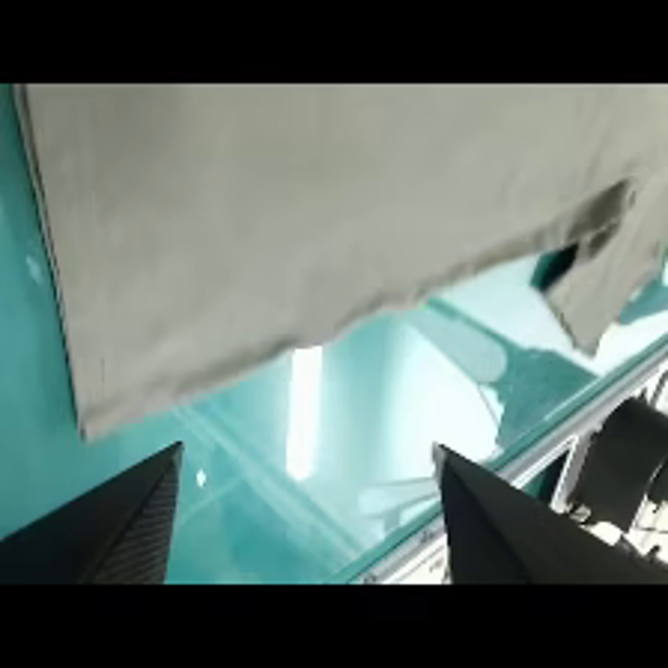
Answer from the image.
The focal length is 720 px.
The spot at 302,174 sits 12.2 in from the camera.
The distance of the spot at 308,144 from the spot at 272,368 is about 4.4 in.
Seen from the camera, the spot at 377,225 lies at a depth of 14.1 in.
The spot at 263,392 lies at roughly 14.3 in from the camera.
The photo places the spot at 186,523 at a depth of 14.8 in.
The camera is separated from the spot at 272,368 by 14.1 in.
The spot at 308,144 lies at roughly 11.9 in from the camera.
